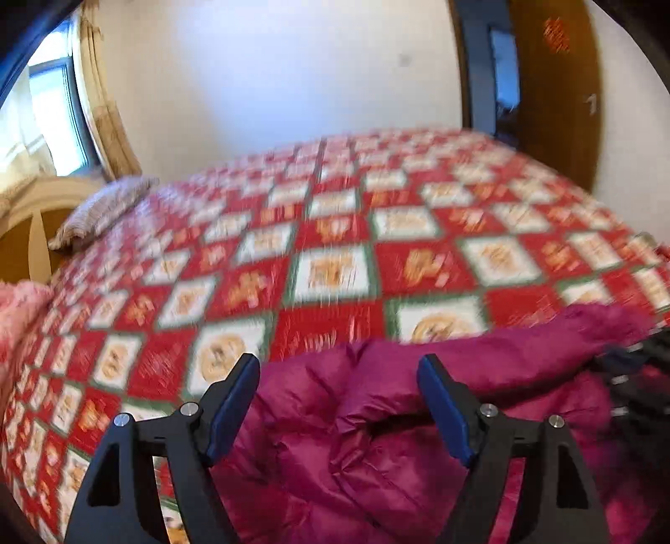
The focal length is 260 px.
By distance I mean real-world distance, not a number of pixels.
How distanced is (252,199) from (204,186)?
0.361 metres

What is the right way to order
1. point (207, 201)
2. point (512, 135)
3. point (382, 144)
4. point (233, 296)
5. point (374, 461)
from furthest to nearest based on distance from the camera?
1. point (512, 135)
2. point (382, 144)
3. point (207, 201)
4. point (233, 296)
5. point (374, 461)

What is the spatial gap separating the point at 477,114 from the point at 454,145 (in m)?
3.495

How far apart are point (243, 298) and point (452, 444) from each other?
0.815 feet

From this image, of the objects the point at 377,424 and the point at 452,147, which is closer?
the point at 377,424

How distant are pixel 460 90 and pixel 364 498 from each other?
90.86 inches

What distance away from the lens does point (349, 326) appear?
8.58 inches

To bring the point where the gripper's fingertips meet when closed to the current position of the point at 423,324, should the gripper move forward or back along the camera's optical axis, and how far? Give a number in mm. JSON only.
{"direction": "forward", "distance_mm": 78}

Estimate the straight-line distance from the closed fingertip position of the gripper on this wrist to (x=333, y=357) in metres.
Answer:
0.037

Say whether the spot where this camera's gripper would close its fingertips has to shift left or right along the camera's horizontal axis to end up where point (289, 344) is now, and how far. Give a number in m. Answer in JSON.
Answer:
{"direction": "left", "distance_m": 0.041}

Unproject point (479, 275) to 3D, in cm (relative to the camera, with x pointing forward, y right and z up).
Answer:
(23.9, 14.7, 1.4)

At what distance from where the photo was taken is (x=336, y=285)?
25.6 centimetres

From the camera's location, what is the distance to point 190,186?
0.802 m

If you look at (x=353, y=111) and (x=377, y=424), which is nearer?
(x=377, y=424)

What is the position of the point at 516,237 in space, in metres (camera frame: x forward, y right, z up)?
(0.276, 0.237, 0.067)

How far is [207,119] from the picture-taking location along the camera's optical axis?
143.2 cm

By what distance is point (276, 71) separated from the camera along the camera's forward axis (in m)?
1.282

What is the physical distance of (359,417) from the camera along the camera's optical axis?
123 mm

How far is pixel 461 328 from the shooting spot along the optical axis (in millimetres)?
199

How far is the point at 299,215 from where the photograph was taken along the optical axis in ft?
1.296

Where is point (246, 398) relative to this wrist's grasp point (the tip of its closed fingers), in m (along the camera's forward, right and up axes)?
(-0.037, -0.037, -0.010)

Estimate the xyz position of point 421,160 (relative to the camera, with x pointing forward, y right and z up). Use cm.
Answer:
(53.4, 19.9, 30.2)

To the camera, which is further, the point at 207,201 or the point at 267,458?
the point at 207,201

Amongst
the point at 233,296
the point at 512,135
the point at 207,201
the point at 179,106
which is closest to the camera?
the point at 233,296

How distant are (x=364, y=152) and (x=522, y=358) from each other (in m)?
0.679

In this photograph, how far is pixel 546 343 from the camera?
0.142 metres

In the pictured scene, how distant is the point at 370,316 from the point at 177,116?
214.6cm
